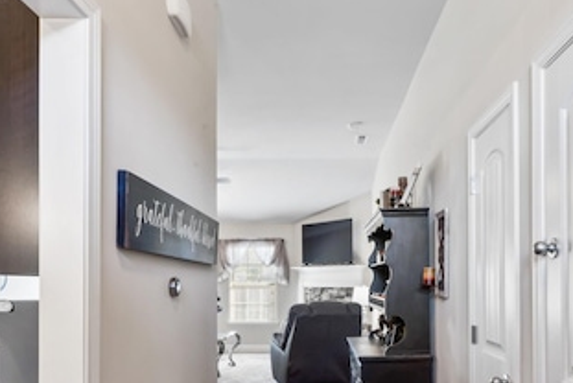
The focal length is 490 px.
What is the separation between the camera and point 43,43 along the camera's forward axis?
1.45 m

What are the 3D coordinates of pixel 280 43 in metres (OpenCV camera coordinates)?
(-0.02, -0.99, 3.58)

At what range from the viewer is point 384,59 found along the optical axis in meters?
3.80

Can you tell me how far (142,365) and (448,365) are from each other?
70.2 inches

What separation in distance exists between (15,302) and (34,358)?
194mm

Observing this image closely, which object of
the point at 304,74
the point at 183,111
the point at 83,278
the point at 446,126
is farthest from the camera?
the point at 304,74

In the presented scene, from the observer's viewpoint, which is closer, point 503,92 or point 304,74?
point 503,92

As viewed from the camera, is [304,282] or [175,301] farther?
[304,282]

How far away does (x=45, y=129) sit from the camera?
1.39 meters

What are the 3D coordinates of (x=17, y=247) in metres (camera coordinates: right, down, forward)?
(-0.78, 0.18, 1.48)

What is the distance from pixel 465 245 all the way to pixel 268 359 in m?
6.46

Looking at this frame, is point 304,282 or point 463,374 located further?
point 304,282

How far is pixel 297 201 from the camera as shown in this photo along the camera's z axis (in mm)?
8637

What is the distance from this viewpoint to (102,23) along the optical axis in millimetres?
1541

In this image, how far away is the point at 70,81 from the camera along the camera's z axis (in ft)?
4.61

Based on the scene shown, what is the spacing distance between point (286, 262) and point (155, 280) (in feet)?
26.1

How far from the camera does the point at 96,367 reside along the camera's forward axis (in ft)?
4.34

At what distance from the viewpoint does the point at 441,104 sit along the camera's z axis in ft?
10.1

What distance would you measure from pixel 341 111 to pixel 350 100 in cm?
28

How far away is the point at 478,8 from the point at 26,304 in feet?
7.49

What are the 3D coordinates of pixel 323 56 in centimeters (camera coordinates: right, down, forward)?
(29, -96, 374)

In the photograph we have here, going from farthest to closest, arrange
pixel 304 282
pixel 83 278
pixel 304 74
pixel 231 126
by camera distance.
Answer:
pixel 304 282 > pixel 231 126 > pixel 304 74 > pixel 83 278

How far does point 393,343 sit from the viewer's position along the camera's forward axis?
121 inches
